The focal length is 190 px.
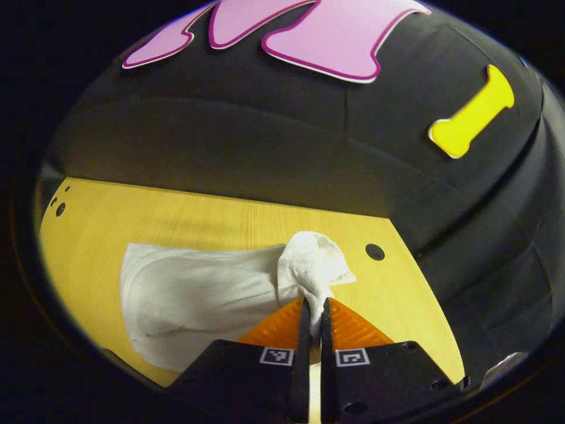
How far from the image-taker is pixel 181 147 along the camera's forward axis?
24.2cm

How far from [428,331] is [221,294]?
1.389ft

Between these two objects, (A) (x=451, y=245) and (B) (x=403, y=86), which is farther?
(A) (x=451, y=245)

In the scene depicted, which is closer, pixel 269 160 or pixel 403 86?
pixel 403 86

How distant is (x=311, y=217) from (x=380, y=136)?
24.6 cm

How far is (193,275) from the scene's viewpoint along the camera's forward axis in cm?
19.6

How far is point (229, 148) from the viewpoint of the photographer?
10.01 inches

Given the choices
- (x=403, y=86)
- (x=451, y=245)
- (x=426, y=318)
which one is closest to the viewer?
(x=403, y=86)

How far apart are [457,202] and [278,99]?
22.22 inches

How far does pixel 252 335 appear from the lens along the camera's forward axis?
77 mm

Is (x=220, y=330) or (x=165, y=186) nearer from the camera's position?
(x=220, y=330)

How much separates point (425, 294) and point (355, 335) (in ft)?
1.419

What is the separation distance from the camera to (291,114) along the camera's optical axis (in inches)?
8.22

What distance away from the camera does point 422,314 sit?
27.3 centimetres

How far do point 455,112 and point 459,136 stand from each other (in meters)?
0.066

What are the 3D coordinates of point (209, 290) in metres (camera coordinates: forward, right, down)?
(0.185, -0.086, 0.098)

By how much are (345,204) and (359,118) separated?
23.4 cm

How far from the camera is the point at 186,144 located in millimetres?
238

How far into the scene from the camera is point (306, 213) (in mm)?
420

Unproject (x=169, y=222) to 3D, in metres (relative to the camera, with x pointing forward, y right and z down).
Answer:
(0.311, -0.218, 0.021)

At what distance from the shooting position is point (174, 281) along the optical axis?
0.186 meters

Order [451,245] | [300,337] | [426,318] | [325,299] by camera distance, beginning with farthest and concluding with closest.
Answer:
1. [451,245]
2. [426,318]
3. [325,299]
4. [300,337]

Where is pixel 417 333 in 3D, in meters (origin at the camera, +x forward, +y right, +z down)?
(0.230, 0.258, 0.287)
